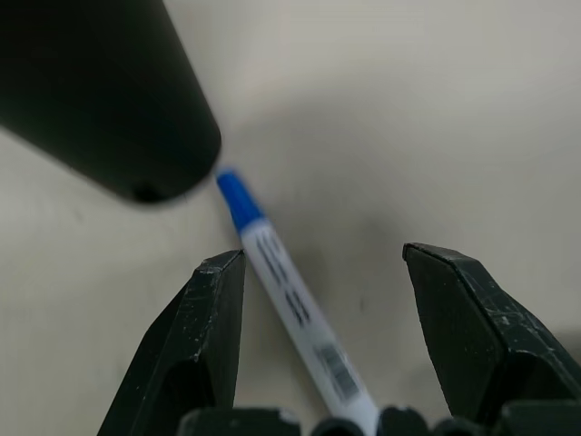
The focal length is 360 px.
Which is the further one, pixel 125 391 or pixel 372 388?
pixel 372 388

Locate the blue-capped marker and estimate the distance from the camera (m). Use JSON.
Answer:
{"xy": [289, 301], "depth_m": 0.128}

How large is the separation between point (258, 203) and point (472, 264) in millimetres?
91

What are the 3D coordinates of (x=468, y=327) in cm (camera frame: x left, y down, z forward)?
(-3.5, 2.1, 6.9)

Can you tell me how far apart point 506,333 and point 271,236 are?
92 mm

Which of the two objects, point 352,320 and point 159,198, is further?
point 159,198

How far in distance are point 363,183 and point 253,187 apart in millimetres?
45

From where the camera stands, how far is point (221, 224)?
0.492ft

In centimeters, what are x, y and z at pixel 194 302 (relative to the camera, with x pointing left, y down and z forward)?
(1.9, 1.6, 7.0)

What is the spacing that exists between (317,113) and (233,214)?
5.7 cm

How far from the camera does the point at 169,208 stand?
0.16m

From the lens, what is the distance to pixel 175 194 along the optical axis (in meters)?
0.16

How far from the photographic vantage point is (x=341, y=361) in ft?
0.39

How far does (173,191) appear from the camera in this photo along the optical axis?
0.531 feet

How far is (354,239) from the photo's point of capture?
0.14m

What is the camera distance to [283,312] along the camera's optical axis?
128 millimetres

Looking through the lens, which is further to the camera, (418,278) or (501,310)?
(418,278)

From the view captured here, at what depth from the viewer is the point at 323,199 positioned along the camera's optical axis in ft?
0.47
